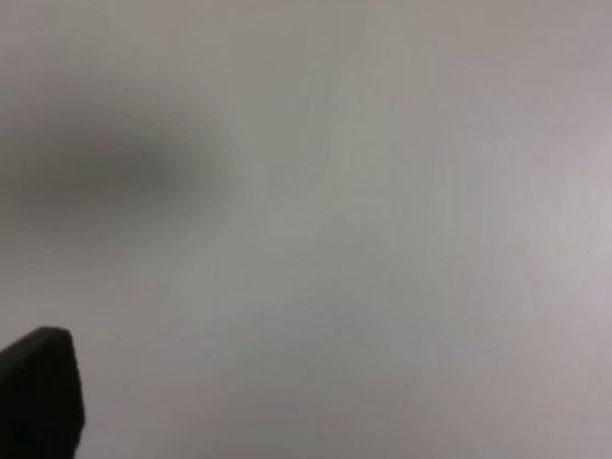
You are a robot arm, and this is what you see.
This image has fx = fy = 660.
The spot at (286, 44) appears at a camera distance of 19.2 cm.
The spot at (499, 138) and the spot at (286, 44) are 7.0 cm apart.
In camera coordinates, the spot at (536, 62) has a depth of 20.0 cm.
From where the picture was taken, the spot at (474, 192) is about 20.1 cm away.
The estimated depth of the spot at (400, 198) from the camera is 19.9 cm.
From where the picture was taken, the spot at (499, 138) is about 20.1 cm away.
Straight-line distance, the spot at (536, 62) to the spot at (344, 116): 6.0 cm.
